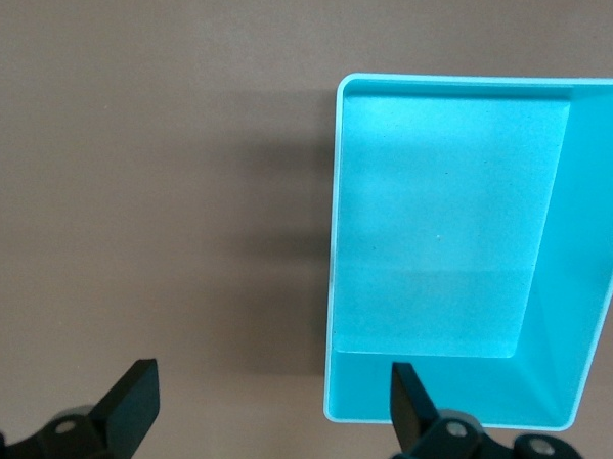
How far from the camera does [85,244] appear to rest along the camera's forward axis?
17.25 inches

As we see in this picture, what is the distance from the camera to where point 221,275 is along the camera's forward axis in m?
0.446

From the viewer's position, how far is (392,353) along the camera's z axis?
1.550 feet

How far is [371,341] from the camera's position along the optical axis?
1.537 ft

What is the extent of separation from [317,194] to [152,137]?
0.178m

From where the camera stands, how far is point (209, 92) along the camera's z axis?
1.263 ft

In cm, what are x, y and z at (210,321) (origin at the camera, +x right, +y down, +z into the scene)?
(-11.3, 10.8, 46.5)

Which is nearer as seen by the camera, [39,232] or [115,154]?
[115,154]

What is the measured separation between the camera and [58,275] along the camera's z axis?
451mm

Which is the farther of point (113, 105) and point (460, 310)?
point (460, 310)

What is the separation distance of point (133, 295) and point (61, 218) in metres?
0.115

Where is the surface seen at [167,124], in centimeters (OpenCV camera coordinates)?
(-14.0, -10.6, 39.5)

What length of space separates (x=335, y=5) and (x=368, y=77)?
12.4cm

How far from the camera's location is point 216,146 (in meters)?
0.401

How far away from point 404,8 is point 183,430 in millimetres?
555

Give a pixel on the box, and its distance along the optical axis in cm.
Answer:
(589, 269), 35.3 cm

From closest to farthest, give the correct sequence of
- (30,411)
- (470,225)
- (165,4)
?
(165,4), (470,225), (30,411)

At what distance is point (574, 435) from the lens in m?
0.506
